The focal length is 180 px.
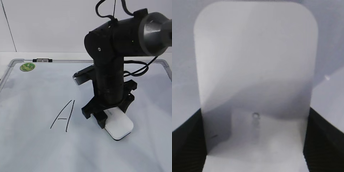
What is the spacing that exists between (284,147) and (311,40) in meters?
0.06

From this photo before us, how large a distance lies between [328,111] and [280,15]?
12.8 cm

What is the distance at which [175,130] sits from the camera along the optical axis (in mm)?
86

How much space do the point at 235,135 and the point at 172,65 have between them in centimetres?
7.8

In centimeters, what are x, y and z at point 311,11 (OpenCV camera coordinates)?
(4.0, -5.6, 13.1)

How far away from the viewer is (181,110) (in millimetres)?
156

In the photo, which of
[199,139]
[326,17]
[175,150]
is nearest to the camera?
[175,150]

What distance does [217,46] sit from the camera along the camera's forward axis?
0.278 feet

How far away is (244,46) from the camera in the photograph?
8.5 centimetres

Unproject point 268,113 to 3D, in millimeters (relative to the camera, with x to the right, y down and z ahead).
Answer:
(6, 15, 97)

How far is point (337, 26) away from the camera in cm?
13.9

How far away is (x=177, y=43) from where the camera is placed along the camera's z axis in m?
0.13

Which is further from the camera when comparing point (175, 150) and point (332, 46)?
point (332, 46)

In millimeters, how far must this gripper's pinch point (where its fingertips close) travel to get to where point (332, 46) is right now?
87

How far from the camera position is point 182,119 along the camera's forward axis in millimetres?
160

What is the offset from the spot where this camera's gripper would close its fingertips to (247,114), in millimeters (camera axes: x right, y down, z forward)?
(-4, -5, -25)

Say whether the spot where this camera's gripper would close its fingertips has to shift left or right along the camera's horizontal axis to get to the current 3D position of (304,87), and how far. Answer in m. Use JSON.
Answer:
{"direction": "right", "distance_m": 0.027}

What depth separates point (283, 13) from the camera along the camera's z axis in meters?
0.08

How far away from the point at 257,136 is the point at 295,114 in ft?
0.08

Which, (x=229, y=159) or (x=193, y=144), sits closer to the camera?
(x=193, y=144)

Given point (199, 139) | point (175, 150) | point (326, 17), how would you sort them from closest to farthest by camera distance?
point (175, 150) → point (199, 139) → point (326, 17)

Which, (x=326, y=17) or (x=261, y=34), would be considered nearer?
(x=261, y=34)

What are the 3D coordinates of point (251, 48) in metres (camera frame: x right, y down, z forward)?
(-0.003, -0.018, 0.085)

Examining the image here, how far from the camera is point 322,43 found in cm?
14.4

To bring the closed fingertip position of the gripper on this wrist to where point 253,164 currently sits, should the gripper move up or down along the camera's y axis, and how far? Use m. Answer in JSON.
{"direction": "down", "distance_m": 0.028}

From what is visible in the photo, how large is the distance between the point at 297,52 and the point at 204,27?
4.6 centimetres

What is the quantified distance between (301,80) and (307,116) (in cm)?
2.3
